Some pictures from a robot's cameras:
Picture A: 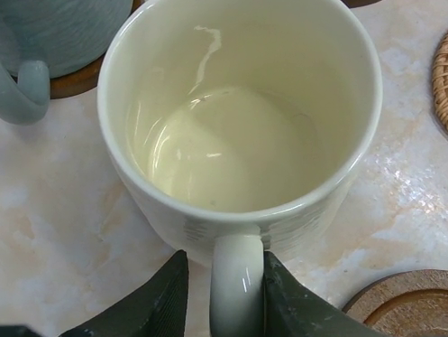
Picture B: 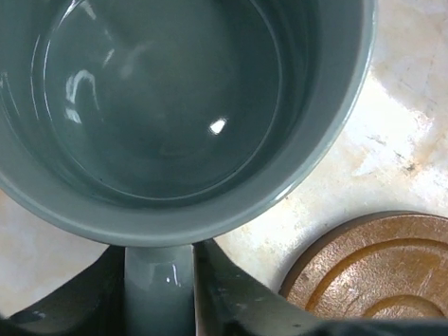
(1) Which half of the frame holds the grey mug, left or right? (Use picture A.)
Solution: left
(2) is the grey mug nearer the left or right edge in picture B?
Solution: left
